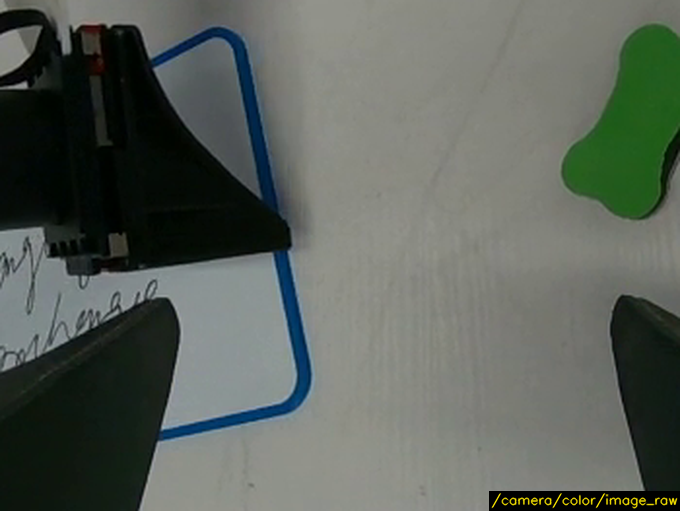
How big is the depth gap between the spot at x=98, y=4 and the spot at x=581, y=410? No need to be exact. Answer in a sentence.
I'd say 169 millimeters.
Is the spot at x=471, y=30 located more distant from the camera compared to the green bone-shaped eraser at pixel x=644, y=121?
yep
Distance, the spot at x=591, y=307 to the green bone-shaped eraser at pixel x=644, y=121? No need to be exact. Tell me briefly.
About 78 millimeters apart.
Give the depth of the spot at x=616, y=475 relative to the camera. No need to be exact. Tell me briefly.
Somewhere near 298 millimeters.
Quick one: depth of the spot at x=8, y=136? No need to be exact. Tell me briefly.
Somewhere near 289 millimeters.
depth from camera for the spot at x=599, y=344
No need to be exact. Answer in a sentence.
I'd estimate 302 millimeters.
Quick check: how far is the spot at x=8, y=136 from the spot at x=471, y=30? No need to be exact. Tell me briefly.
roughly 197 millimeters
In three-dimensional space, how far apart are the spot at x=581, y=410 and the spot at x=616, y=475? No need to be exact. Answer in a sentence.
My estimate is 28 millimeters.
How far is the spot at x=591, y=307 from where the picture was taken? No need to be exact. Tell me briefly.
304 millimeters or so.
